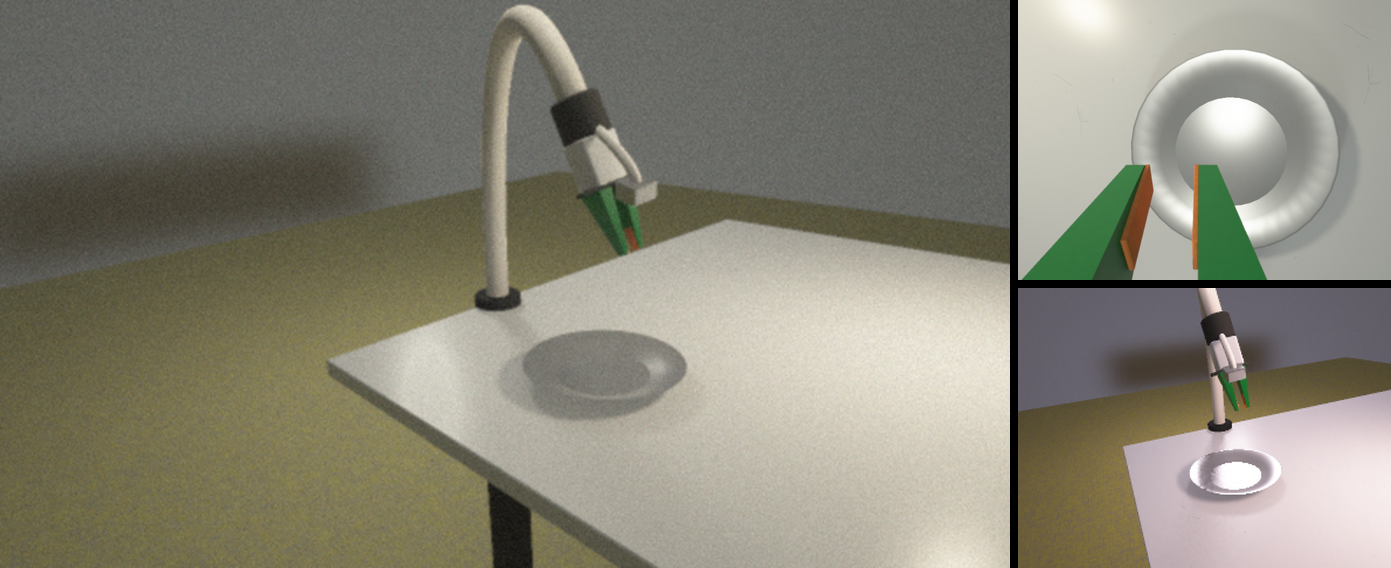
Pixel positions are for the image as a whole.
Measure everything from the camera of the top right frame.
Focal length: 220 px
<question>What's the depth to the plate at <1243, 135>?
a) 56 cm b) 13 cm c) 116 cm d) 27 cm</question>
<answer>d) 27 cm</answer>
<question>From the viewpoint of this shot, is point <1354, 219> under 20 cm away?
a) No b) Yes</question>
<answer>a) No</answer>
<question>Please report the distance between the lens and point <1182, 20>.
a) 26 cm b) 53 cm</question>
<answer>a) 26 cm</answer>
<question>What's the spatial distance between point <1354, 219> and the plate at <1243, 135>?
a) 8 cm b) 36 cm c) 17 cm d) 4 cm</question>
<answer>c) 17 cm</answer>
<question>So how far away from us is point <1048, 68> in this picture?
a) 13 cm b) 19 cm c) 29 cm</question>
<answer>c) 29 cm</answer>
<question>I'd like to know the distance between point <1182, 20> and point <1182, 144>.
a) 14 cm b) 10 cm</question>
<answer>a) 14 cm</answer>
<question>I'm wondering how far point <1369, 224> is from point <1251, 227>.
a) 14 cm b) 31 cm</question>
<answer>a) 14 cm</answer>
